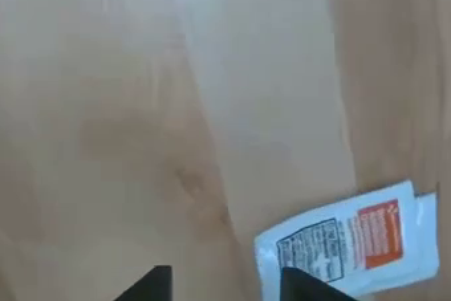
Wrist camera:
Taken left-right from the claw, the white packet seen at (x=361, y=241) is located 5.1 centimeters right.
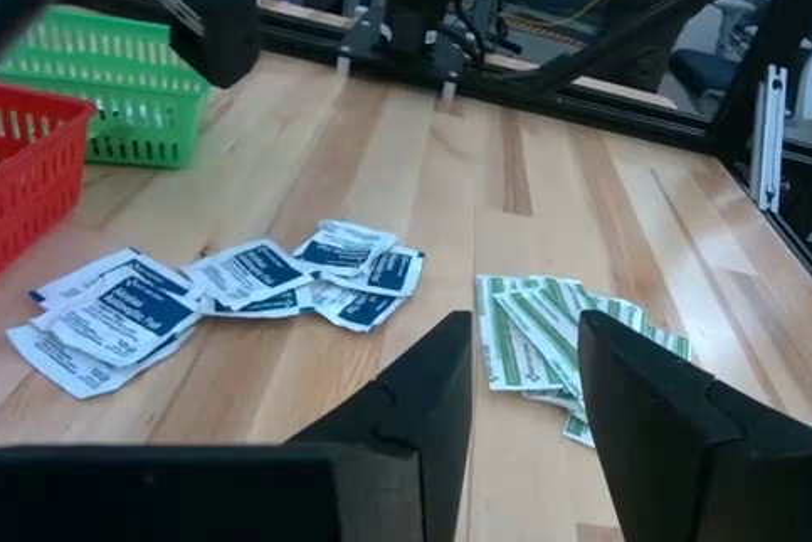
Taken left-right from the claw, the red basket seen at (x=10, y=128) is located 24.9 centimeters left.
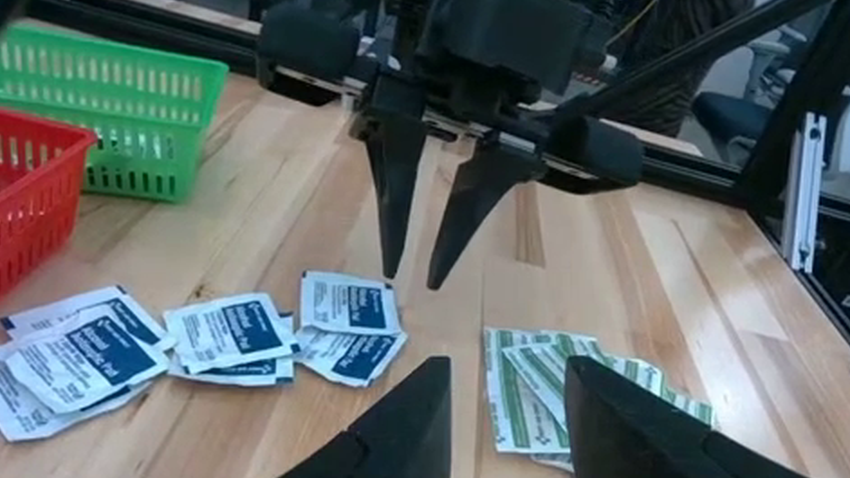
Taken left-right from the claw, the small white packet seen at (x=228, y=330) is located 11.8 centimeters left.
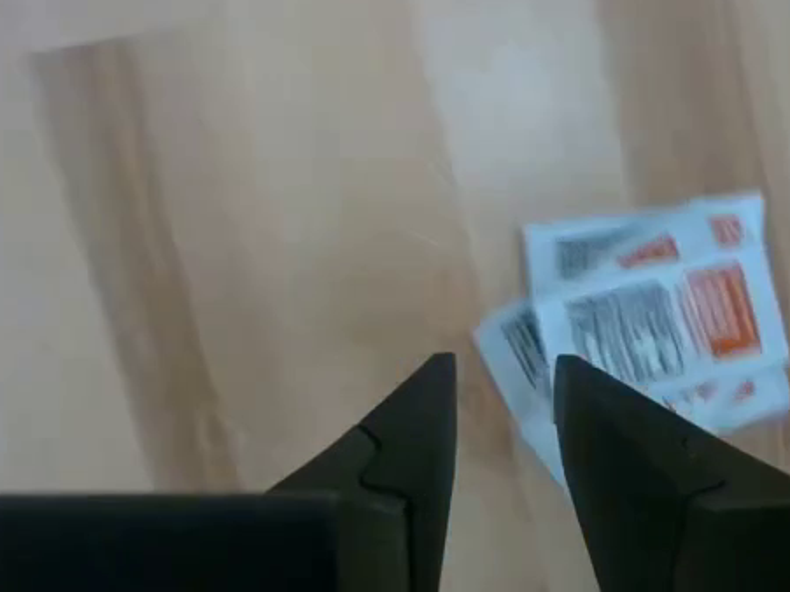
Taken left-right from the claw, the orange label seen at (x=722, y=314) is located 6.1 centimeters right.
